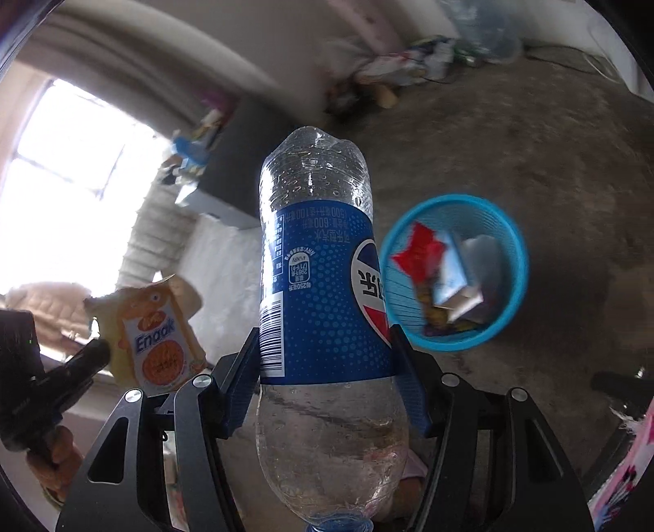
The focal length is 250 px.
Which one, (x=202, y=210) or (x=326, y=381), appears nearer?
(x=326, y=381)

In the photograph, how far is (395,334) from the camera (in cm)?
10.1

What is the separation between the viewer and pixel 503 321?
270 millimetres

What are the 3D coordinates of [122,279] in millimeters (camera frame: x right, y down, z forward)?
(-2029, 86, 1948)

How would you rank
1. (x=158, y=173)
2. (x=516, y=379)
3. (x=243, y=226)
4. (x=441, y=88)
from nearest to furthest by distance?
(x=516, y=379) → (x=441, y=88) → (x=243, y=226) → (x=158, y=173)

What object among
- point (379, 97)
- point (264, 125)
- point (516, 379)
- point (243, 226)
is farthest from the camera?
point (243, 226)

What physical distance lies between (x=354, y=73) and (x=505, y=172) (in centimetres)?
86.2

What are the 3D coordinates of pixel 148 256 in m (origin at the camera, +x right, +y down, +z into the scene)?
(-1.747, -0.142, 2.071)

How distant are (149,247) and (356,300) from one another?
2.63 m

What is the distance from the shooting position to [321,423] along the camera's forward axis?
81 mm

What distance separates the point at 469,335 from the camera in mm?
353

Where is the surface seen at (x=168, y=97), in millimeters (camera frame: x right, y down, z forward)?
(-852, -947, 939)

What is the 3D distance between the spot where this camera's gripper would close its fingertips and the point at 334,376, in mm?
45

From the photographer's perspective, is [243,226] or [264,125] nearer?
[264,125]

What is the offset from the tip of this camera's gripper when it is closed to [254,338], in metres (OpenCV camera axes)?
(-0.031, -0.007, -0.025)

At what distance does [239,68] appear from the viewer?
886 millimetres

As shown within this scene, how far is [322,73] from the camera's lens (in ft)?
3.34

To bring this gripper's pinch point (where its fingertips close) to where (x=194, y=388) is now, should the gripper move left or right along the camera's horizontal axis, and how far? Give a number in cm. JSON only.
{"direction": "left", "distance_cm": 4.5}

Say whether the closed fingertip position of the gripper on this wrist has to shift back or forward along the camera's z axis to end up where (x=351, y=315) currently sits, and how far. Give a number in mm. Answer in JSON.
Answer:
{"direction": "back", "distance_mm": 35}

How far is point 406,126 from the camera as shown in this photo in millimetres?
774

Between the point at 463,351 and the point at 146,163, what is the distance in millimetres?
2632

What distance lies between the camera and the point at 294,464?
3.08 inches

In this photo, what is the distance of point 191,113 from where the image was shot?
1078 millimetres

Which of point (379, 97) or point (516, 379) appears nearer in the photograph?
point (516, 379)

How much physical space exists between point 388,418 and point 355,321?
0.04 metres

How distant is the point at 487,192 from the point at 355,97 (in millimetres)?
717

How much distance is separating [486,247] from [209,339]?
1.40 meters
